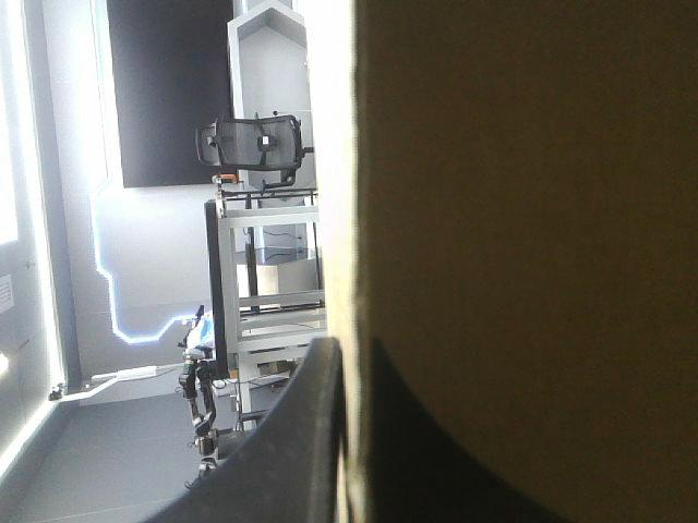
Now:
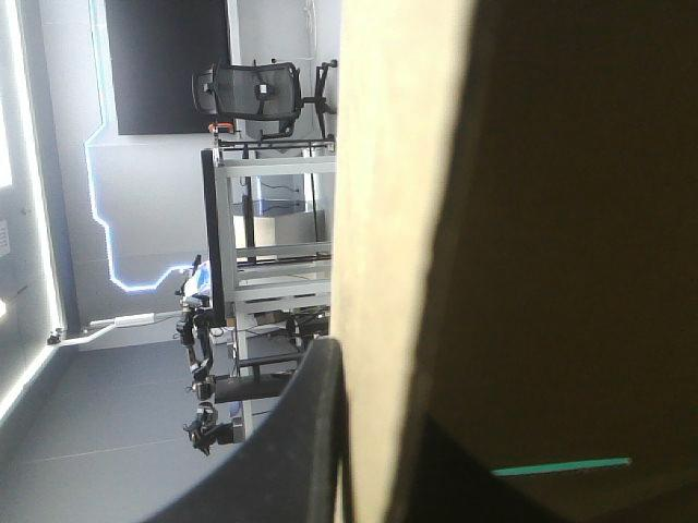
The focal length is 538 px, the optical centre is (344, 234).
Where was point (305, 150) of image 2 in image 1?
[307, 198]
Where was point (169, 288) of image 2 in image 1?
[172, 339]
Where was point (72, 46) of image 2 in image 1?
[80, 104]
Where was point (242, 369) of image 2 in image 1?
[246, 423]
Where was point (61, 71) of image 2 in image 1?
[69, 128]
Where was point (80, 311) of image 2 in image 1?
[82, 365]
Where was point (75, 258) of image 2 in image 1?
[78, 311]
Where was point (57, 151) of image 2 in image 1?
[63, 206]
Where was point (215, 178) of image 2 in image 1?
[218, 228]
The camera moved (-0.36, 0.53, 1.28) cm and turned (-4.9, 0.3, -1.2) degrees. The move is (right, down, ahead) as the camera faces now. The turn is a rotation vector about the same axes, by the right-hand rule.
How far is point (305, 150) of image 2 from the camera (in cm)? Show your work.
In image 1: (307, 198)
Lens distortion: small
Without the rotation = (307, 198) rotated by (4.9, -0.3, 1.2) degrees = (305, 151)
Shift in y = 151 − 150 = 1 px, too small to triangulate
Depth by eye ≈ 371.1 cm
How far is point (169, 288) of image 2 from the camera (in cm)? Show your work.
In image 1: (172, 339)
Lens distortion: small
Without the rotation = (172, 339) rotated by (4.9, -0.3, 1.2) degrees = (169, 288)
Shift in x = 169 − 169 = 0 px, too small to triangulate
Depth by eye ≈ 457.5 cm
